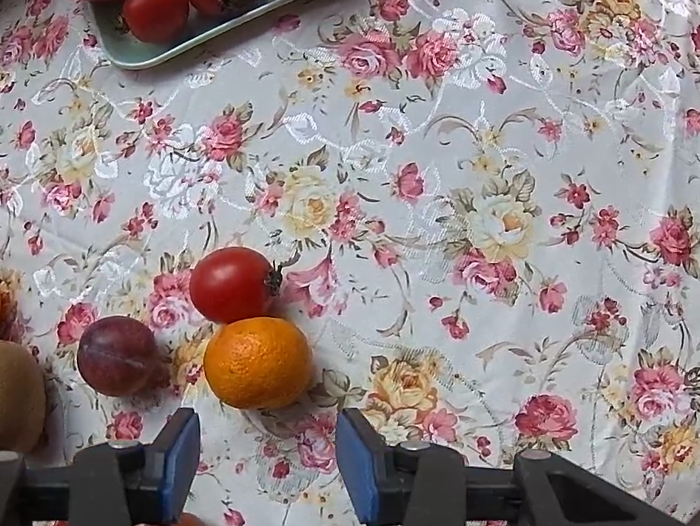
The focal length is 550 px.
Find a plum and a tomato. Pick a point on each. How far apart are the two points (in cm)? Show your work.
Plum: pixel (117, 356), depth ≈ 21.6 cm
Tomato: pixel (231, 282), depth ≈ 21.3 cm
Gap in the image plane ≈ 5.6 cm
Depth gap = 21.6 - 21.3 = 0.3 cm
Distance = sqrt(gap in the image plane^2 + depth gap^2) = sqrt(5.6^2 + 0.3^2) = 5.6 cm
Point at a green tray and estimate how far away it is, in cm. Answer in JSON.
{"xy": [179, 47], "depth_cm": 25.2}
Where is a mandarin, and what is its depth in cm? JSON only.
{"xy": [257, 362], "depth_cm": 19.6}
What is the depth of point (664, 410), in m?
0.192
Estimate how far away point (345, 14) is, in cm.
24.6
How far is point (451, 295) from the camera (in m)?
0.219
